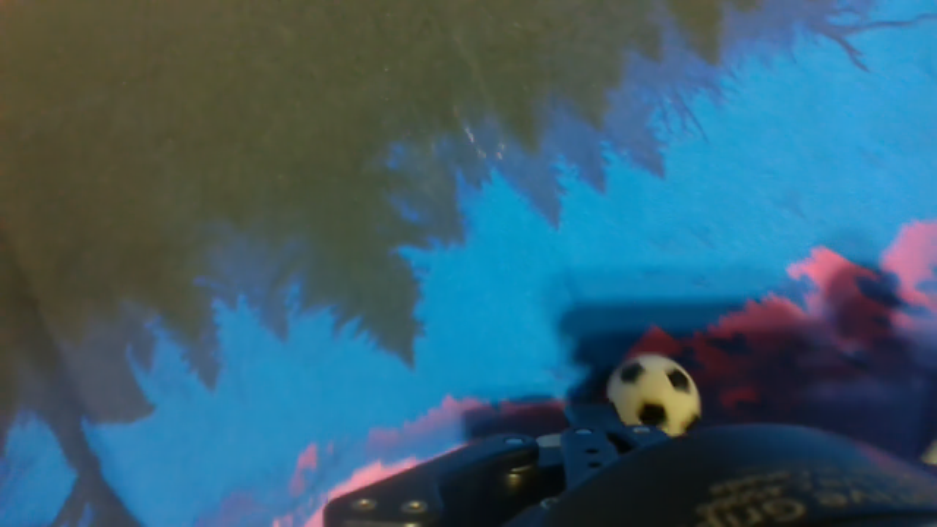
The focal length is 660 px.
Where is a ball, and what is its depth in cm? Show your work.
Position in the image: (652, 390)
Opposite edges: (608, 380), (700, 404)
Span in pixels = √((700 − 608)² + (404 − 380)²) = 95 px
Actual span ≈ 3.6 cm
Depth = focal length × actual span / span in pixels = 660 × 3.6 / 95 = 25.0 cm
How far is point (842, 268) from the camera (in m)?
0.279
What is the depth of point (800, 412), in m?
0.283
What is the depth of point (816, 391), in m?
0.282
